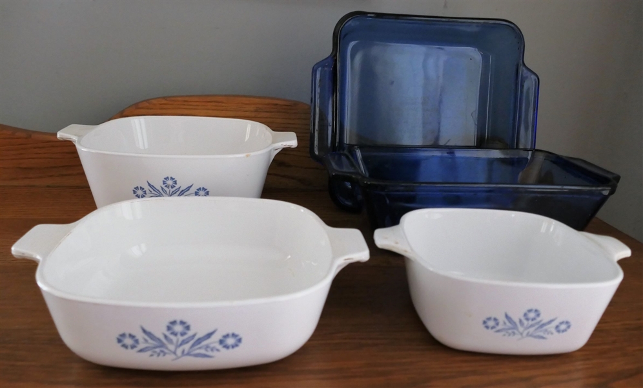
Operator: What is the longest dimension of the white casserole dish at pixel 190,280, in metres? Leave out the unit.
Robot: 0.230
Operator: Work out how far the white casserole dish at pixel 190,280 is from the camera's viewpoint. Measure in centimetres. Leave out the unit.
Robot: 43.5
